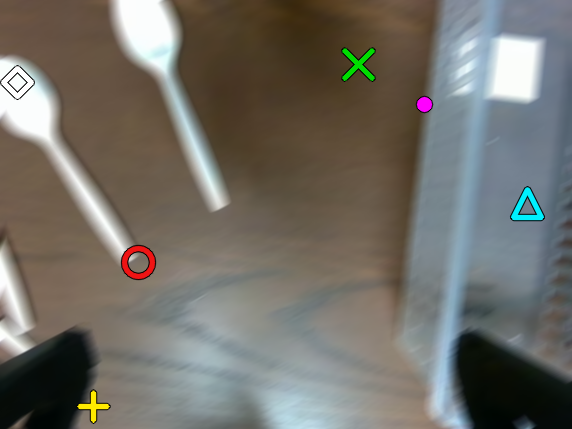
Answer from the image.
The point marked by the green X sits 28.2cm from the camera.
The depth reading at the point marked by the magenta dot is 28.7cm.
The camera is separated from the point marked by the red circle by 27.4cm.
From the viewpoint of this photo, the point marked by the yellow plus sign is 27.5cm away.
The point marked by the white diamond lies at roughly 26.2cm from the camera.
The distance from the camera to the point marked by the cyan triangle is 29.3cm.
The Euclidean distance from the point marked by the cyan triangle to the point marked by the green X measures 16.2cm.
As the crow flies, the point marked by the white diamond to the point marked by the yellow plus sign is 24.0cm.
